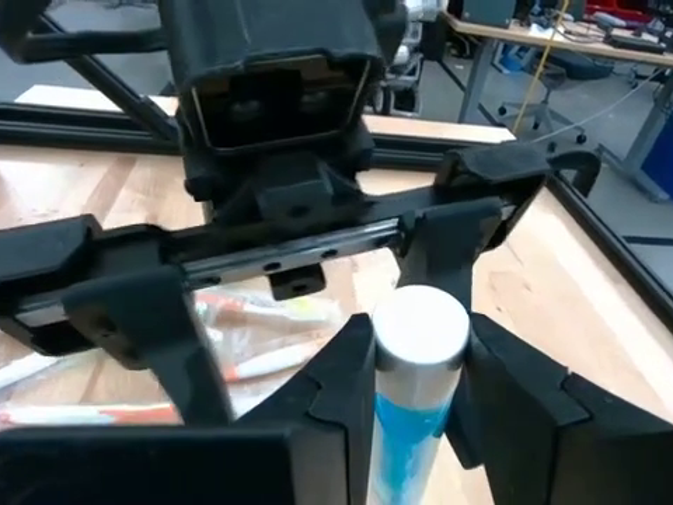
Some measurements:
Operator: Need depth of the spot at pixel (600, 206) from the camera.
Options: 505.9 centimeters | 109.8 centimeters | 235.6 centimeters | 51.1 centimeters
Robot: 235.6 centimeters
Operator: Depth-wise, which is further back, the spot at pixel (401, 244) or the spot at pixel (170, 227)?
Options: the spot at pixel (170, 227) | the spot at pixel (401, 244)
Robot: the spot at pixel (170, 227)
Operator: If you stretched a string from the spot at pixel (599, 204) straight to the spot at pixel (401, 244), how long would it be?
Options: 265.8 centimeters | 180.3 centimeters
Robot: 265.8 centimeters
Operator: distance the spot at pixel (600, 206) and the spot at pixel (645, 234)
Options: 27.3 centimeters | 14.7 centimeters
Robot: 27.3 centimeters
